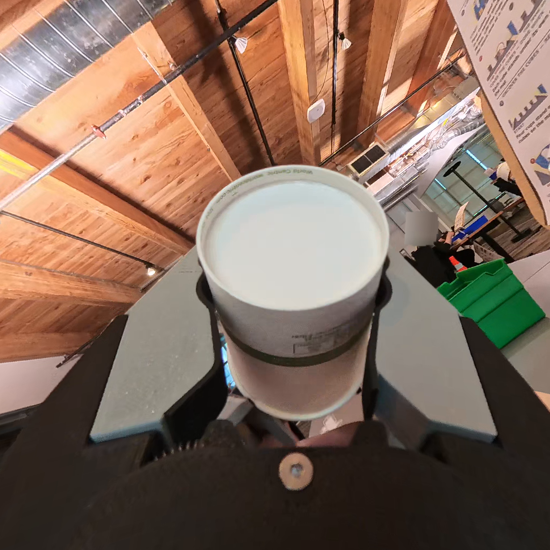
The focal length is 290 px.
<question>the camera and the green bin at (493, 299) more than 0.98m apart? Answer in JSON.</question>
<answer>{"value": false}</answer>
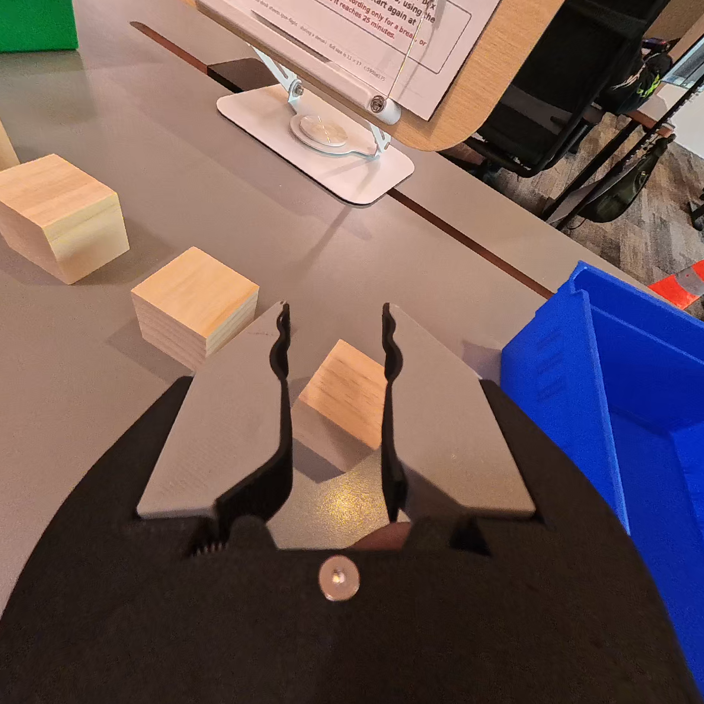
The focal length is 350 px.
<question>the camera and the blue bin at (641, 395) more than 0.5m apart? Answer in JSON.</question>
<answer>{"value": false}</answer>
